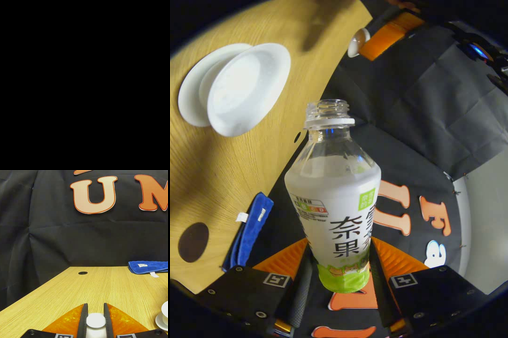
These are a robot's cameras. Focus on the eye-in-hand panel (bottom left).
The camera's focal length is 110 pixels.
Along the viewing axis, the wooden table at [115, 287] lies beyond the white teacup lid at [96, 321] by 12.8 in.
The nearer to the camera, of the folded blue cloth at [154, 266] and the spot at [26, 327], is the spot at [26, 327].
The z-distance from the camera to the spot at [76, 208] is 26.3 in.
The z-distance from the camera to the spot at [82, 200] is 25.3 in.
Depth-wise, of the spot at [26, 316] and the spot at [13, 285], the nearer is the spot at [26, 316].
